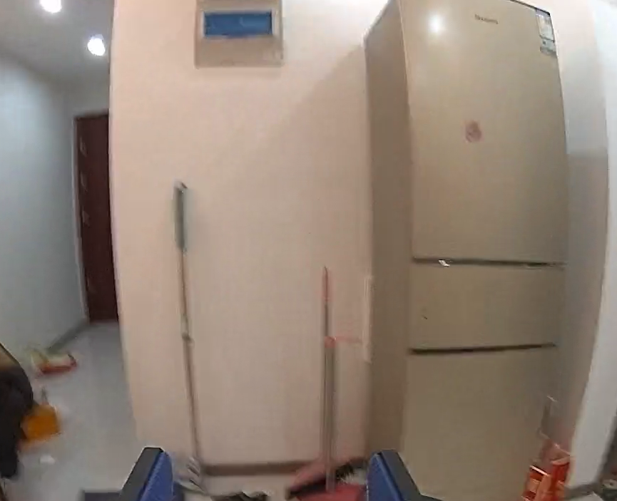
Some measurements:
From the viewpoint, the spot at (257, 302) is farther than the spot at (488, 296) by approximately 1.4 feet.
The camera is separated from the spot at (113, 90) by 4.8 feet.
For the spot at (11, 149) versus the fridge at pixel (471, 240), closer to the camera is the fridge at pixel (471, 240).
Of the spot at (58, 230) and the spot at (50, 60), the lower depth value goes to the spot at (50, 60).
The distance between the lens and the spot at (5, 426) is 3.6 feet.
